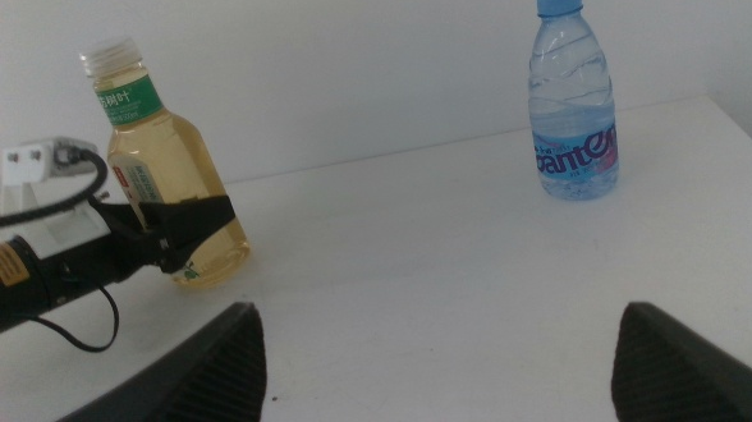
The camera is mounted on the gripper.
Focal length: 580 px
The off-center distance of the bottle near (569, 81) from the gripper centerline is 0.112 metres right.
According to the wrist camera, the bottle near (569, 81) sits relative to the claw's center line at 0.003 metres up.
Only counting the approach direction, the bottle near (569, 81) is forward of the fingertip plane by 0.333 metres.
